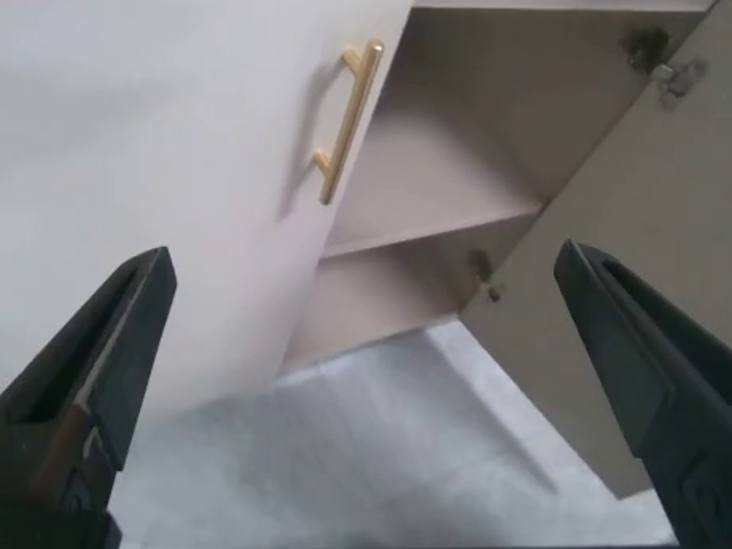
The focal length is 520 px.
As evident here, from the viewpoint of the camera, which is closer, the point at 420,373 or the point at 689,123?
the point at 689,123

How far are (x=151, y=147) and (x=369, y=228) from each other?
344 mm

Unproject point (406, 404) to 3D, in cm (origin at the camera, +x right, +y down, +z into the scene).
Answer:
(7.5, 24.8, 99.0)

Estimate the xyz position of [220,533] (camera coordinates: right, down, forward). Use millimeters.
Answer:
(-221, 394, 764)

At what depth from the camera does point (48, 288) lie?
412 millimetres

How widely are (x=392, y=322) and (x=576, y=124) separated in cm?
43.4

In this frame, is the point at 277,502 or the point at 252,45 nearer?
the point at 252,45

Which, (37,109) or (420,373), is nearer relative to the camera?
(37,109)

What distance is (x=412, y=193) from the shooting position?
717 millimetres

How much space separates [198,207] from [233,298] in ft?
0.538

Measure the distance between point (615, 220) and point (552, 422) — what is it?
0.384 metres

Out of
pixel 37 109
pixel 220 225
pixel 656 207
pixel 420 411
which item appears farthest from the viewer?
pixel 420 411

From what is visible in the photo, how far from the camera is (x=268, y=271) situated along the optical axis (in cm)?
54.6

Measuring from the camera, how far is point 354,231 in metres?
0.639

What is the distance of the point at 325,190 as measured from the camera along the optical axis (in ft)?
1.407

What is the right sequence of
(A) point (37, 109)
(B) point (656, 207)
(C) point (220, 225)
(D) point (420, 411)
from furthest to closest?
(D) point (420, 411)
(B) point (656, 207)
(C) point (220, 225)
(A) point (37, 109)

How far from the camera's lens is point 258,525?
31.04 inches

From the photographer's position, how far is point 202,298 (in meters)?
0.530

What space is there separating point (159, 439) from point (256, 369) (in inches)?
7.97

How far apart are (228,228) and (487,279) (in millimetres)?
582

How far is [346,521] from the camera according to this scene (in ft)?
2.765

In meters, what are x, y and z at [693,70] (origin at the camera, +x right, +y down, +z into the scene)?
(0.342, -0.214, 0.570)

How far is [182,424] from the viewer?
817 mm
